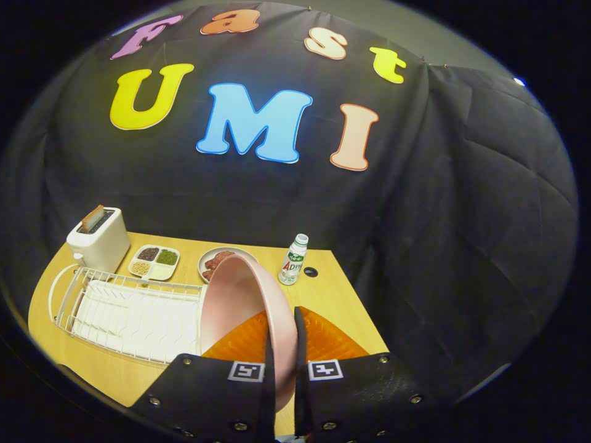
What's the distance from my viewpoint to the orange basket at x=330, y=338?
3.5 inches

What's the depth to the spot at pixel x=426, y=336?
21.9 inches

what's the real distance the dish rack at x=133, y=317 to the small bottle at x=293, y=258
19.2 inches

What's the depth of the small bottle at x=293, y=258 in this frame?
22.2 inches

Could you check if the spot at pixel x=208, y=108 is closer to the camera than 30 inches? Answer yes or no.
yes

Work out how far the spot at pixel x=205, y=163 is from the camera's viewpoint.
24.2 inches

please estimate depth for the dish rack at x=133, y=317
12.7 inches

